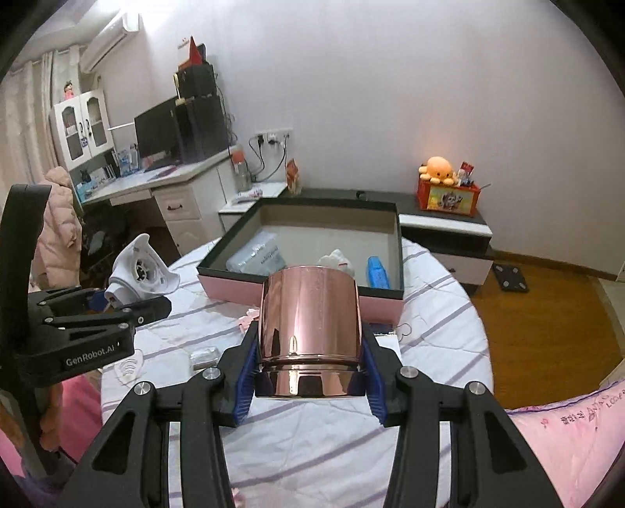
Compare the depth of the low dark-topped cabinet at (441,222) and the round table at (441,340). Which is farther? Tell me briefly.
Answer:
Probably the low dark-topped cabinet.
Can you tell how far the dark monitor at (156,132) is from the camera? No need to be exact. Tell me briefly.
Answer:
Close to 1227 millimetres.
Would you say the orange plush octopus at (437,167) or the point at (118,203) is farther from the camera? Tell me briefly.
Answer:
Farther: the point at (118,203)
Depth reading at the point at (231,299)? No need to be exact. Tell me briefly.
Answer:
Roughly 335 millimetres.
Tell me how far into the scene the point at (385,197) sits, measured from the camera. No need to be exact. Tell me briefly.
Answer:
The depth is 1270 millimetres.
